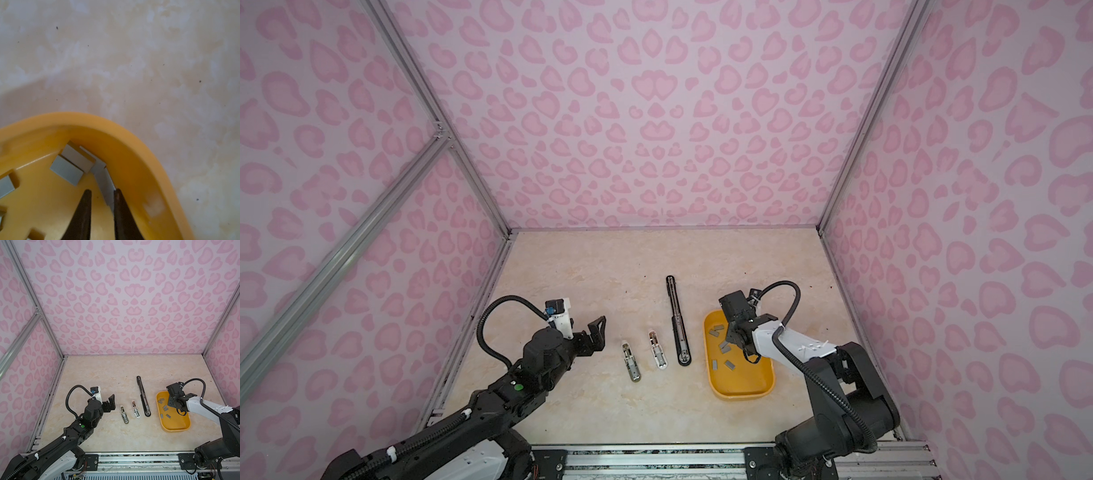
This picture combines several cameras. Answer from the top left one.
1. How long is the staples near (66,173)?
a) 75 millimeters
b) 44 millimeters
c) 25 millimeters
c
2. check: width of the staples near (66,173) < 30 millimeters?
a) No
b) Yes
b
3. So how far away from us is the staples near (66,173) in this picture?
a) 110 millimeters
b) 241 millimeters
a
